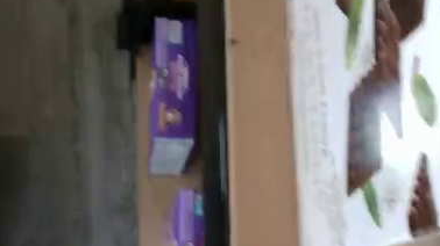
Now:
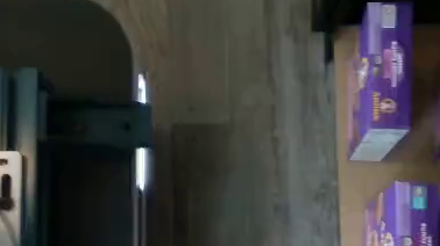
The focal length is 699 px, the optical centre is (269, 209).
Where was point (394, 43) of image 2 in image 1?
[179, 57]
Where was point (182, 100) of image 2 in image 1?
out of view
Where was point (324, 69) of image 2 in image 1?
[128, 86]
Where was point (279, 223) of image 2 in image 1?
[79, 237]
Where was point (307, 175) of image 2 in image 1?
[110, 190]
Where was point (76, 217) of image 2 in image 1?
out of view
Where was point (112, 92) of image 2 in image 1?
out of view
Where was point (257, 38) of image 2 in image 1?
[60, 52]
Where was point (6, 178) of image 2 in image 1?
out of view
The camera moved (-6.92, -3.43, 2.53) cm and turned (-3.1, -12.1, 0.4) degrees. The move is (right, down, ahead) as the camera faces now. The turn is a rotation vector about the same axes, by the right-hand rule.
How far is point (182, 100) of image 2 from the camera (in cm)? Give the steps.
Same point in image 1: out of view, so can't triangulate
Depth by eye ≈ 103.2 cm
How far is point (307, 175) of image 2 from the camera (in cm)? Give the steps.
Same point in image 1: (110, 190)
Lens distortion: small
With the camera's turn undone = (110, 190) rotated by (3.1, 12.1, -0.4) degrees = (260, 153)
Shift in x = 260 − 307 = -47 px
Pixels from centre = 260 − 269 = -9 px
Depth = (focal length × move right − pixels from centre × move ahead) ÷ shift = (699 × (-6.92) − (-9) × 2.53) ÷ (-47) = (-4837.08 − (-22.77)) ÷ (-47) = -4814.31 ÷ (-47) = 102.4 cm
